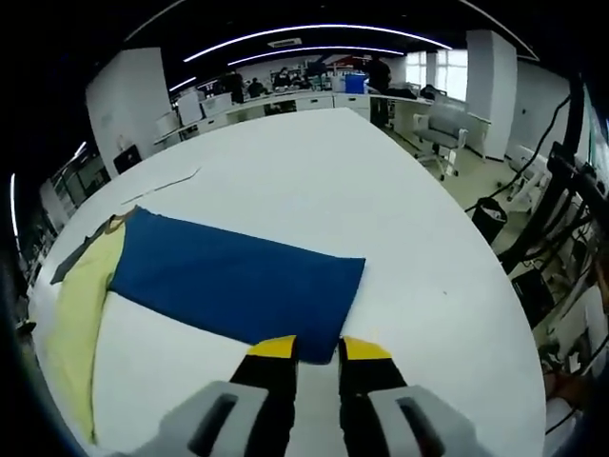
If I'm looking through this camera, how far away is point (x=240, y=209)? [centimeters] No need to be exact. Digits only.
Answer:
24
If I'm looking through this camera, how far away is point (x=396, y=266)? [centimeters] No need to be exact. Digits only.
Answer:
16
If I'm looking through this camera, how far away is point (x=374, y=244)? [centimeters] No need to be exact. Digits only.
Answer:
18
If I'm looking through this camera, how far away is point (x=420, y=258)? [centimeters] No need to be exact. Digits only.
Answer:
16
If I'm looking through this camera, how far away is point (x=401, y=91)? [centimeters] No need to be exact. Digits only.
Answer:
173
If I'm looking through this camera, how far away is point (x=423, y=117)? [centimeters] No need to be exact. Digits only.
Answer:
168
